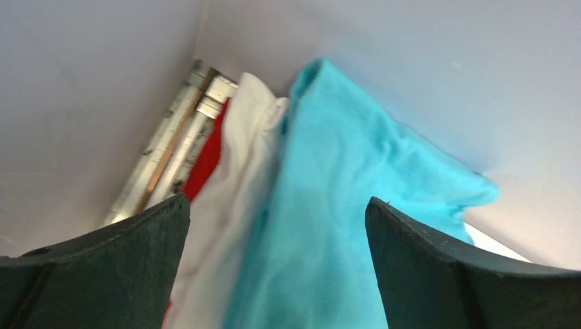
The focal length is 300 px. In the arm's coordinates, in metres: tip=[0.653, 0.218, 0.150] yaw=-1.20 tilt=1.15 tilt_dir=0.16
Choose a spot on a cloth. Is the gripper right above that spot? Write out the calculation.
Cloth: pixel (229, 202)
Going straight down, the gripper lands at: (245, 208)
Gap right in the image ≈ -0.009 m
Gap up in the image ≈ 0.005 m
Image right, in the arm's axes = (cos(yaw), sin(yaw)) = (cos(-1.20), sin(-1.20)) = (0.362, -0.932)
Image up, in the arm's axes = (-sin(yaw), cos(yaw)) = (0.932, 0.362)
Move = gap right × image right + gap up × image up = -0.009 × (0.362, -0.932) + 0.005 × (0.932, 0.362) = (0.001, 0.010) m
Goal = tip + move = (0.653, 0.218) + (0.001, 0.010) = (0.654, 0.228) m
Length of the move = √(0.001² + 0.010²) = 0.010 m
Lined up (within 0.02 m)? 0.010 < 0.02, so yes
